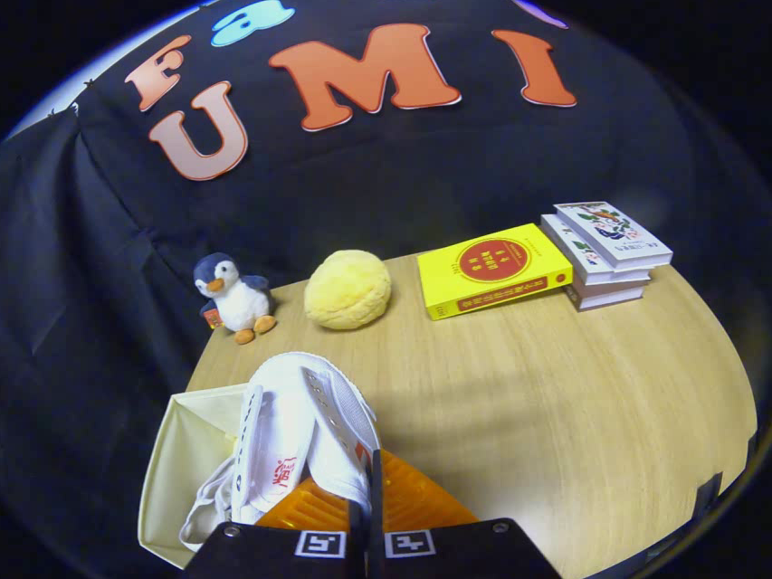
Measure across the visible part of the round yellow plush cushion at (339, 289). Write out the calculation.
Actual size ≈ 14.6 cm
Edge pixels: (306, 289), (390, 289)
Size in the image = 390 - 306 = 84 px
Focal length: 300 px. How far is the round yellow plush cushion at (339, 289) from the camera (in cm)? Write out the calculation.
Depth = focal length × actual size / size in the image = 300 × 14.6 / 84 = 52.1 cm
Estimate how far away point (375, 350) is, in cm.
49.8
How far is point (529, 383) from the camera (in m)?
0.367
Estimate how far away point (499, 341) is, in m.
0.433
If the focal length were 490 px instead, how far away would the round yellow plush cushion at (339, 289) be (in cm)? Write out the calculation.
Depth = focal length × actual size / size in the image = 490 × 14.6 / 84 = 85.2 cm
